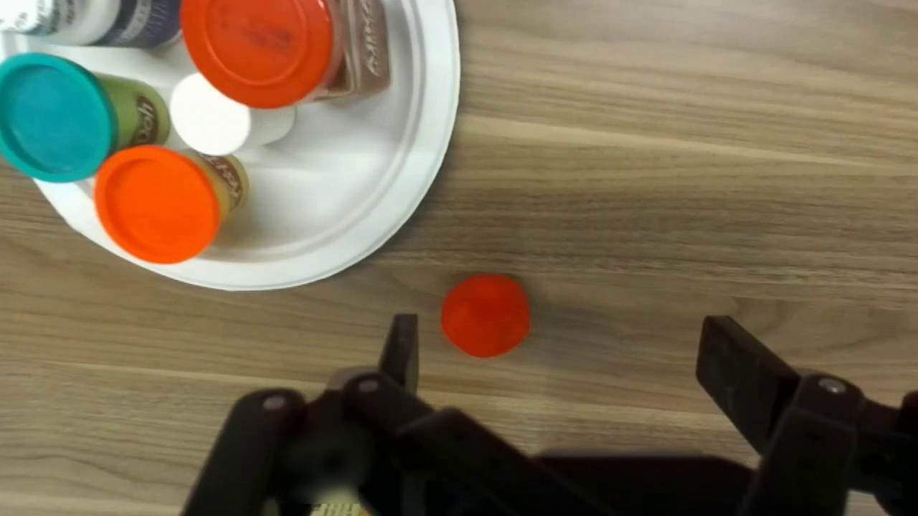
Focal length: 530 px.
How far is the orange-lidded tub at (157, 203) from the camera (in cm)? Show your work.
True size ≈ 5.0 cm
Edge pixels: (161, 263), (176, 151)
Apparent size = √((176 - 161)² + (263 - 151)²) = 113 px
Depth = focal length · true size / apparent size = 530 · 5.0 / 113 = 23.5 cm
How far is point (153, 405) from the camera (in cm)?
32.4
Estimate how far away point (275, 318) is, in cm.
30.2
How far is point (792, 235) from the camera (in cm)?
27.7
